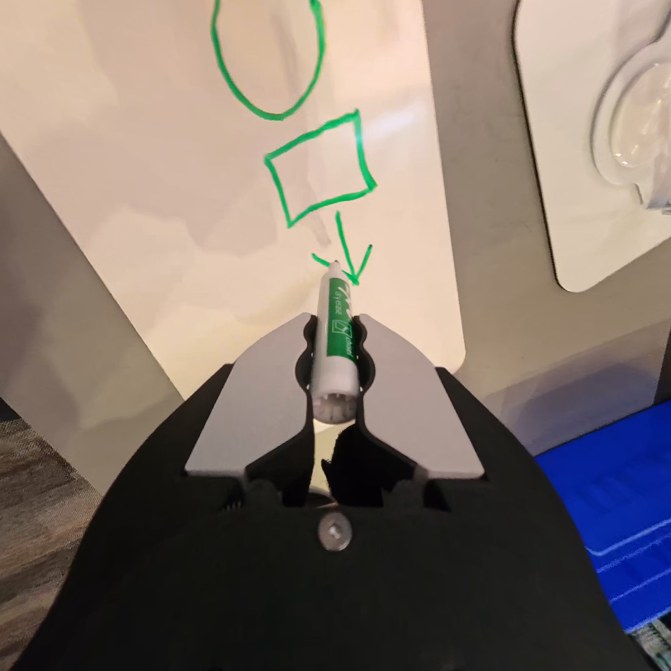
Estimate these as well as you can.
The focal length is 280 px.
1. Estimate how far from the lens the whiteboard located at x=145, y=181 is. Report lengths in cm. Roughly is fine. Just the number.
16
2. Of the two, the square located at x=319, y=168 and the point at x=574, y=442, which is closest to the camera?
square located at x=319, y=168
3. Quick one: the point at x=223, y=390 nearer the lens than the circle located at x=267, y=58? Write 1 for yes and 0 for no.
1
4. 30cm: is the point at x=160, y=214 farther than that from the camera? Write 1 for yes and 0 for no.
0
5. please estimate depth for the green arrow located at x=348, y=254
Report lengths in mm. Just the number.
199
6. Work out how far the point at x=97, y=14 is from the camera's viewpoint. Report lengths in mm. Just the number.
131
